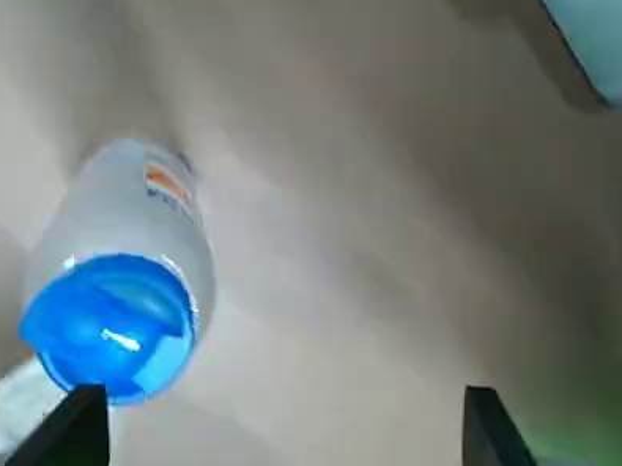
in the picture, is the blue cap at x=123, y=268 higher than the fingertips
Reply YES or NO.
YES.
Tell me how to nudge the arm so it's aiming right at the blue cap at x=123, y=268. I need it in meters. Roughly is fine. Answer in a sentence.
Shift it 0.07 m left and 0.01 m up.
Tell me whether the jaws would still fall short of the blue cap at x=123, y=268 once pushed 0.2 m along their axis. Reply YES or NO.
NO
